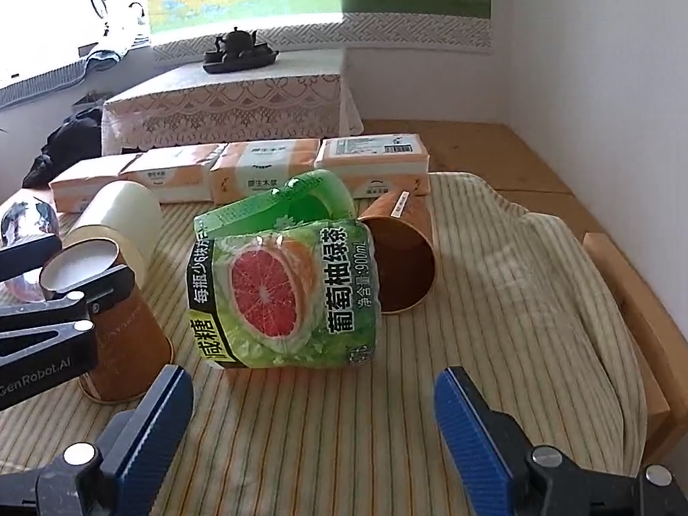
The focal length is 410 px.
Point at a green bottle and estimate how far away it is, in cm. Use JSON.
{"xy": [315, 195], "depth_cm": 31.2}
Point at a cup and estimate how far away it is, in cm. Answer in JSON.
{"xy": [132, 344], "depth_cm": 22.5}
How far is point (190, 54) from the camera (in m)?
1.59
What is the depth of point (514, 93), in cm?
150.8
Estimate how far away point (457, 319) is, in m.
0.27
